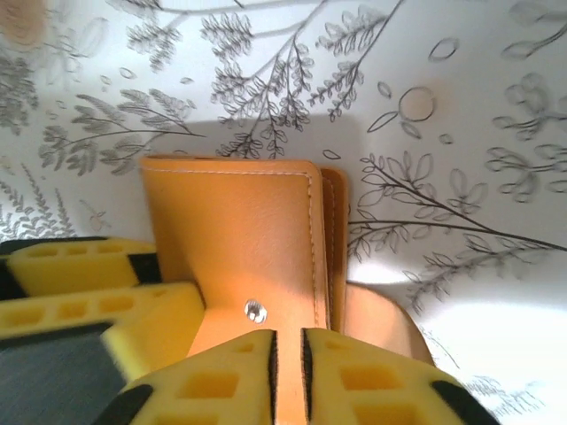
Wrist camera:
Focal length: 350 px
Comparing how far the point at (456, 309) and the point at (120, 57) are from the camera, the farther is the point at (120, 57).
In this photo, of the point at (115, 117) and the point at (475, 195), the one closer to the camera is the point at (475, 195).
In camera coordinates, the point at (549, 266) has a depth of 89 mm.
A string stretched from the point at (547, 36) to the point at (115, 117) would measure 145 mm.
